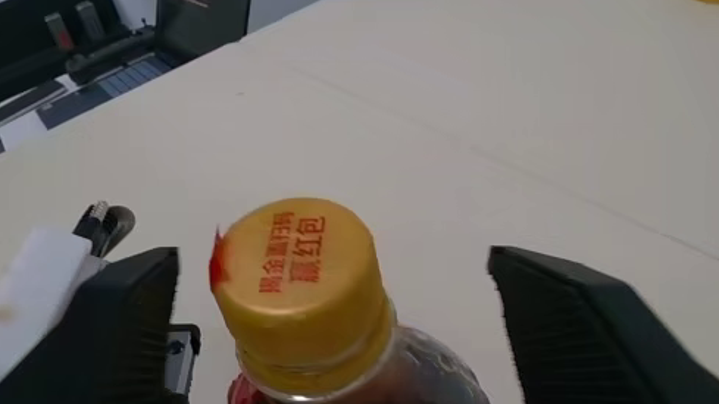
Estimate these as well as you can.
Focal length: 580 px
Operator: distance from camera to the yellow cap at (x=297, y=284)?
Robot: 9 cm
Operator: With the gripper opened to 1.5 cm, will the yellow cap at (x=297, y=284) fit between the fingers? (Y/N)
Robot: N
